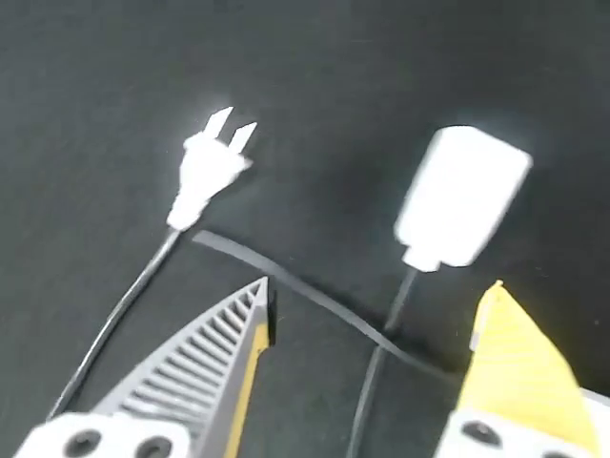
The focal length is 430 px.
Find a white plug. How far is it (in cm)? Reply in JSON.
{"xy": [213, 164], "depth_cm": 19.3}
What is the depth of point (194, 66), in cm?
19.6
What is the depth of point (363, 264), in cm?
18.8
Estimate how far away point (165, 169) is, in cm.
19.6
